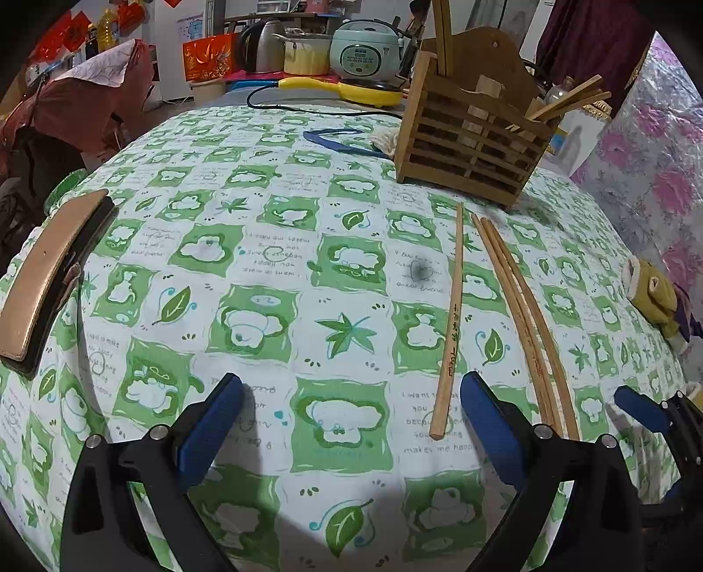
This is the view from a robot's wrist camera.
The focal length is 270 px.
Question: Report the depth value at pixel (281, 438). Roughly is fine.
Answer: 0.10m

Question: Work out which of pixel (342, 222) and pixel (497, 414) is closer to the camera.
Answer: pixel (497, 414)

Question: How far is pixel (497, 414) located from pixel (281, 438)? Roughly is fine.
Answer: 0.09m

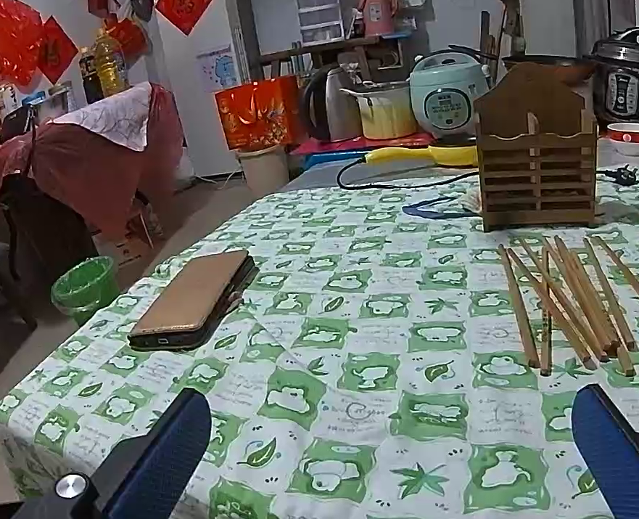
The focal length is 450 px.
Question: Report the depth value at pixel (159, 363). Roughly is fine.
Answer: 0.36m

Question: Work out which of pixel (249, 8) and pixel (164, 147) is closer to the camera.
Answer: pixel (164, 147)

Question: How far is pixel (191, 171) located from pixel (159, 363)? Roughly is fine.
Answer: 2.75m

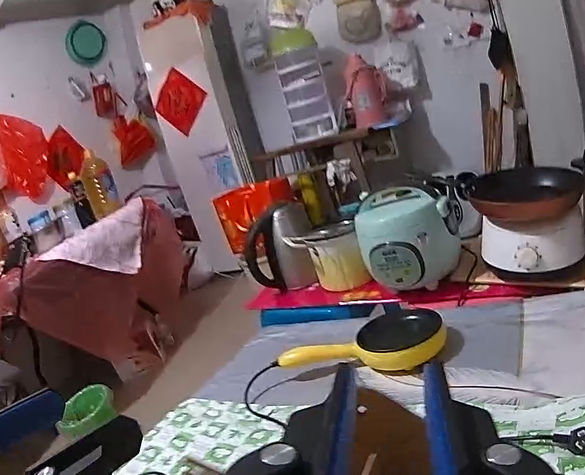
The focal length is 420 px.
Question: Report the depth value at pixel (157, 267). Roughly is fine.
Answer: 2.00m

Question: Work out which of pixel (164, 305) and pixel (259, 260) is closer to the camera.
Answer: pixel (259, 260)

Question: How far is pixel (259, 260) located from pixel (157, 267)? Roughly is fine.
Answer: 1.06m

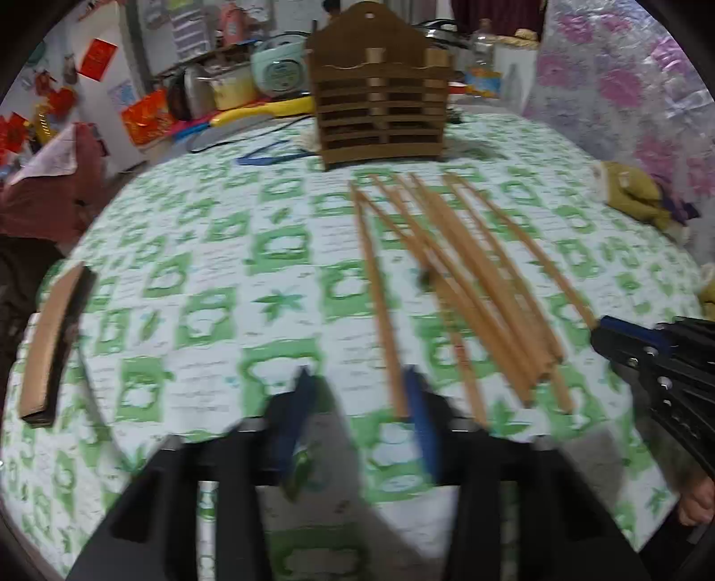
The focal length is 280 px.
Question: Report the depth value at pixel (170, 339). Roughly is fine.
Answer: 0.14m

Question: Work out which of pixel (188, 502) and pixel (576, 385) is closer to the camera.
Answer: pixel (188, 502)

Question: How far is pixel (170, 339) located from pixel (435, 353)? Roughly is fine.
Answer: 0.16m

